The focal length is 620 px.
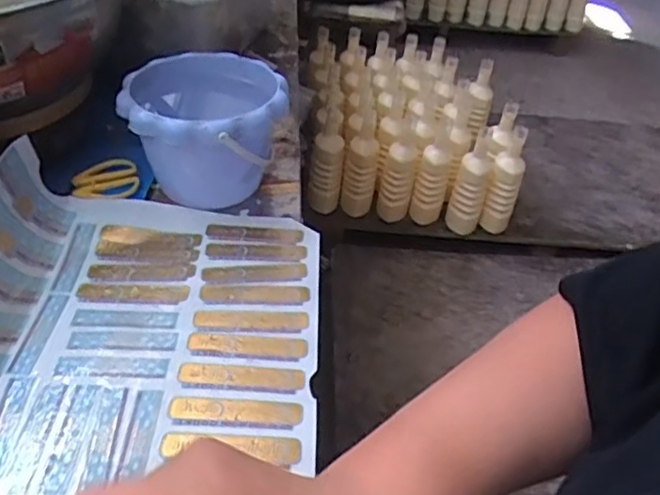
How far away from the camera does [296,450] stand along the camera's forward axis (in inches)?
16.96

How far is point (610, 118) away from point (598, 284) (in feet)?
7.145

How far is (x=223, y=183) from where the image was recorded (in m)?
0.605

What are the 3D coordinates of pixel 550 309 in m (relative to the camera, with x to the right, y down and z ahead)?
(0.132, 0.037, 0.378)

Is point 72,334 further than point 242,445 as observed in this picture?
Yes

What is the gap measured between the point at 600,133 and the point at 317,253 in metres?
1.890

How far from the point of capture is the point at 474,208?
1571mm

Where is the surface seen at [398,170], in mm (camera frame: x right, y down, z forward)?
(170, -191, 1555)

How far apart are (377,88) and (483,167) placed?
0.419 metres

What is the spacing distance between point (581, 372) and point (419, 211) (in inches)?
50.71

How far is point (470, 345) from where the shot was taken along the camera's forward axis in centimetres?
128.2

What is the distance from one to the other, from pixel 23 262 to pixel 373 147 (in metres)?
1.092

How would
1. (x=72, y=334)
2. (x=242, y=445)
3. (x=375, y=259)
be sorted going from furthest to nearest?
(x=375, y=259) → (x=72, y=334) → (x=242, y=445)

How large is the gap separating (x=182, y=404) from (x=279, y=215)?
0.783ft

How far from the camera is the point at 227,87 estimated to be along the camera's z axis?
65.2cm

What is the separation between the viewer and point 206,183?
1.985 ft

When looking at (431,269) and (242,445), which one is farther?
(431,269)

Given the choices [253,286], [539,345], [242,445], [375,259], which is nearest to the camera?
[539,345]

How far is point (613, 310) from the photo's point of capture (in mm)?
335

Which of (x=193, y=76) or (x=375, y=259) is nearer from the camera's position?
(x=193, y=76)

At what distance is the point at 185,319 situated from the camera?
509 millimetres

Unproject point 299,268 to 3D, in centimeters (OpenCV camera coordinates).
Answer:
(-2.8, 1.9, 57.0)

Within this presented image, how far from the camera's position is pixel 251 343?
0.497m
